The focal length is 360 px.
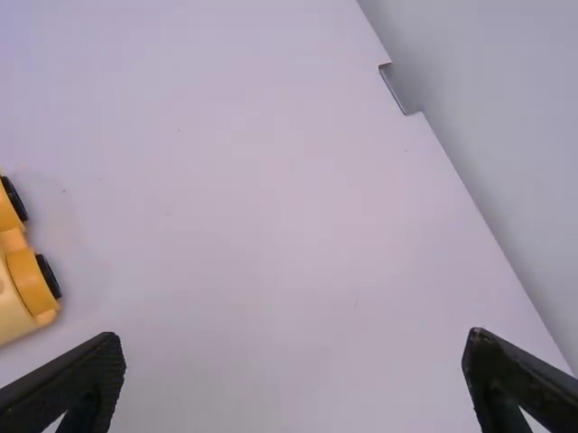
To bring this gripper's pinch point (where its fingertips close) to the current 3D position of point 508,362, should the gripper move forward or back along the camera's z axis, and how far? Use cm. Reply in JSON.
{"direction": "back", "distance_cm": 2.0}

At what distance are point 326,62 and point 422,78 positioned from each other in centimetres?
12.9

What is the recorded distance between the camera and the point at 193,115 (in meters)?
0.276

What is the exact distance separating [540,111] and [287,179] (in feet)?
0.830

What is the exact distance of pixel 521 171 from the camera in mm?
366

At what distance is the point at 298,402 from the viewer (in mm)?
244

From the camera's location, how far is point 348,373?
267mm

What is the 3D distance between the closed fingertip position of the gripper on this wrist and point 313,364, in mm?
178

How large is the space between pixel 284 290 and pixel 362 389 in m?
0.097

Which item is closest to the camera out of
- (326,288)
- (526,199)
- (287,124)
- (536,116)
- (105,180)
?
(105,180)

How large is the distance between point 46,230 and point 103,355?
0.530ft

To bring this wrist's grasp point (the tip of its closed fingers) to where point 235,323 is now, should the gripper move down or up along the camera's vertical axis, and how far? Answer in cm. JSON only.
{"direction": "down", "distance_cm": 3.5}

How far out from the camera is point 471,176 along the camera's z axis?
16.18 inches

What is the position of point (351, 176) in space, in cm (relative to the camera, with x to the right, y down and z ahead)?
(5.7, -4.1, 32.9)

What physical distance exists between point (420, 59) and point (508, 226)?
0.216 m

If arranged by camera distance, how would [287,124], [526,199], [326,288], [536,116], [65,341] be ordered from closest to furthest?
[65,341] → [326,288] → [287,124] → [536,116] → [526,199]

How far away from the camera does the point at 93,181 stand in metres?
0.229

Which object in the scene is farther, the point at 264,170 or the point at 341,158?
the point at 341,158

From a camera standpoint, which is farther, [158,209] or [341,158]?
[341,158]

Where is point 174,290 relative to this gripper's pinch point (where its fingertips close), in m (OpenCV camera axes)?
(-0.076, 0.011, 0.136)

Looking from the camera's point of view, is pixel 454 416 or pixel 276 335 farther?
pixel 454 416

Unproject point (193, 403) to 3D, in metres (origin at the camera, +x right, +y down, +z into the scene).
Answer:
(-0.059, 0.113, 0.216)

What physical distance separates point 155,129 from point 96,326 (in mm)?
140

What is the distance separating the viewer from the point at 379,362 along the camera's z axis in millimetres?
282

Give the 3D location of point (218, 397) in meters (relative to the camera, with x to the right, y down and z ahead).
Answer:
(-0.046, 0.112, 0.223)

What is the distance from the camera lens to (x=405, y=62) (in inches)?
16.64

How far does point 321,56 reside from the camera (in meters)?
0.361
